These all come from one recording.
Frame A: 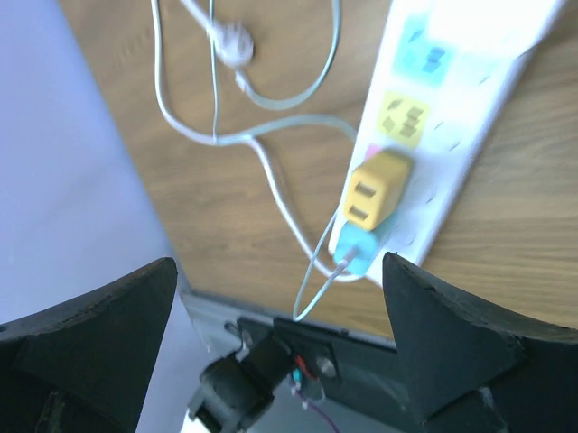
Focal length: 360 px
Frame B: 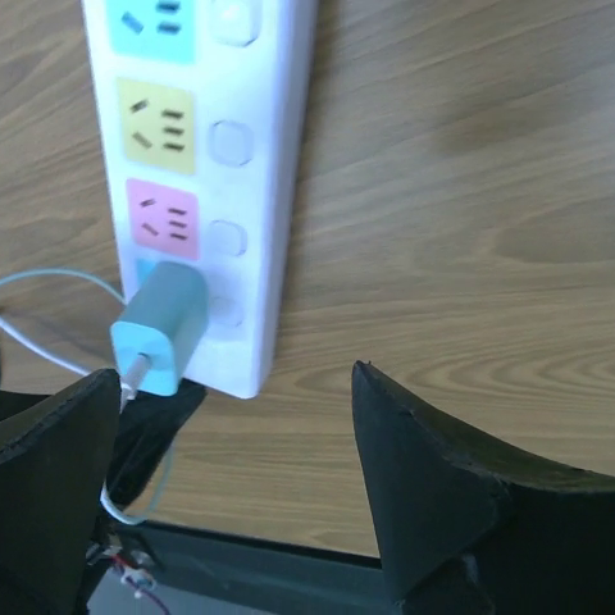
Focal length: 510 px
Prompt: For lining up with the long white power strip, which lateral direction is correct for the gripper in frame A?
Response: right

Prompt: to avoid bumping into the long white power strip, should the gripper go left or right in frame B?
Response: right

